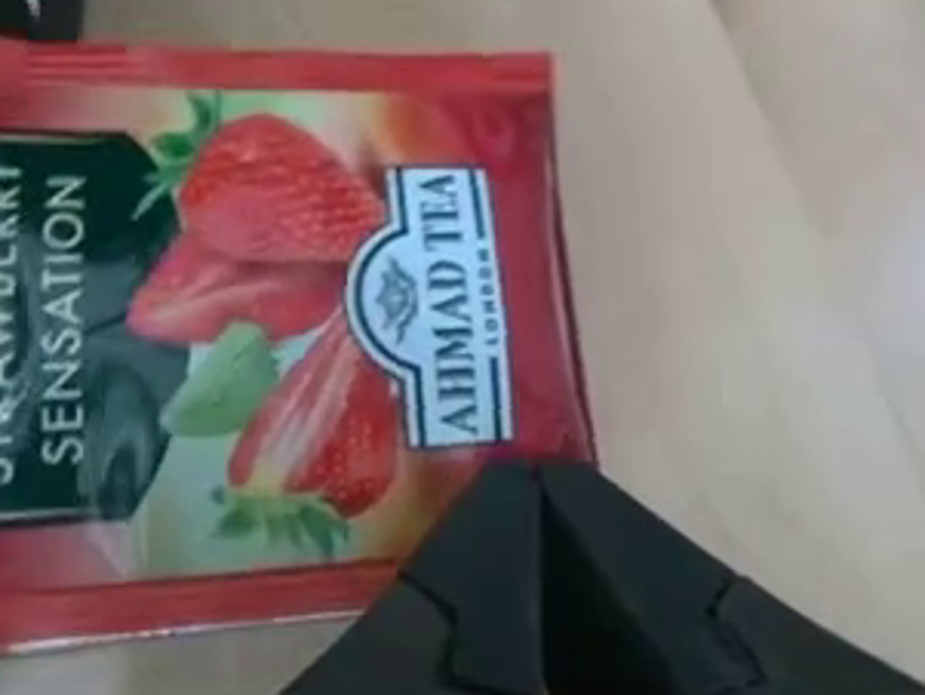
Input: longest dimension the logo
I need it in metres. Number only.
Output: 0.033
Input: width of the logo, in metres? Number only.
Output: 0.017
Input: Guess how far the red strawberry tea sachet is from the lens. I need it in metres. Number only.
Output: 0.104
Input: Between the red strawberry tea sachet at (x=225, y=342) and the logo at (x=425, y=278), what's the distance, in metres? Number only.
Output: 0.023
